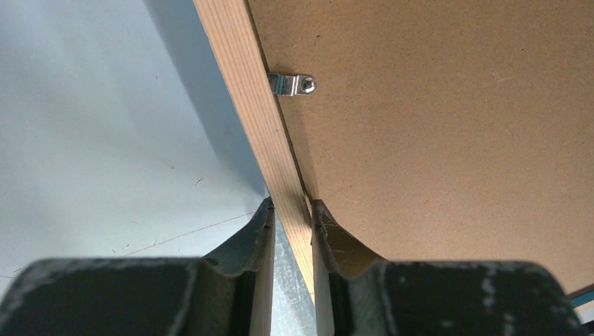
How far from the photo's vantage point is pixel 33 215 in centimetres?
13.0

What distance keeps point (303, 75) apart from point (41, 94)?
98 mm

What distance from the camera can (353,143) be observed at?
14.7cm

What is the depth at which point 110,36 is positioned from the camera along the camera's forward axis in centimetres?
10.5

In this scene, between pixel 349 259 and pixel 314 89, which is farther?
pixel 314 89

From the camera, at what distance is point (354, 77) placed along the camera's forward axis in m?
0.131

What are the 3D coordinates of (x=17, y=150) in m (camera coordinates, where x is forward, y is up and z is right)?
(0.116, 0.007, -0.109)

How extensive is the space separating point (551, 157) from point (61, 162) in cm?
26.3

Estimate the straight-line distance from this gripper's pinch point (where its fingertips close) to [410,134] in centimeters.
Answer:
6.9

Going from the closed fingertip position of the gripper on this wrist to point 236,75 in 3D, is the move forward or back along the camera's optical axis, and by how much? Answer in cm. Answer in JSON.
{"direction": "back", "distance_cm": 3.8}

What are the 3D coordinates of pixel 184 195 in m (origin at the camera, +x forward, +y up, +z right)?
(0.144, -0.013, -0.055)

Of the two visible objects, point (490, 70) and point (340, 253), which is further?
point (490, 70)

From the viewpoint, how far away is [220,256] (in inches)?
3.10

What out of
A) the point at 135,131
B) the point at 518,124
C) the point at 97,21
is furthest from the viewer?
the point at 518,124

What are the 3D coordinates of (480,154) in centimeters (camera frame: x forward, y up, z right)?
(17.0, 0.8, 10.3)

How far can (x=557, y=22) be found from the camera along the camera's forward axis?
139 mm

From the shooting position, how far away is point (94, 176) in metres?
0.128

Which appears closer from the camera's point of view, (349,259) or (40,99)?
(349,259)

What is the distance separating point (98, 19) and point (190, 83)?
0.035 meters

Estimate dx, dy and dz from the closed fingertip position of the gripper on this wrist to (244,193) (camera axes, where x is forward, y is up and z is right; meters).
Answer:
(0.003, 0.006, -0.026)

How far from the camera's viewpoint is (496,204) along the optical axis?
0.642 feet

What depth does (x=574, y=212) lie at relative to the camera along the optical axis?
0.720ft

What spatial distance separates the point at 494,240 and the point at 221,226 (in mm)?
191

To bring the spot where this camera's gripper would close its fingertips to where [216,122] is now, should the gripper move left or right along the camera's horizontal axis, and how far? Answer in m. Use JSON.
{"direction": "left", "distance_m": 0.034}

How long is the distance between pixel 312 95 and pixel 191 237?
0.314 feet

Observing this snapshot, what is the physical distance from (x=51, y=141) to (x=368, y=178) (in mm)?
142

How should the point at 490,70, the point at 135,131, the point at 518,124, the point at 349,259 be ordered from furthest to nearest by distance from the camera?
the point at 518,124, the point at 490,70, the point at 135,131, the point at 349,259
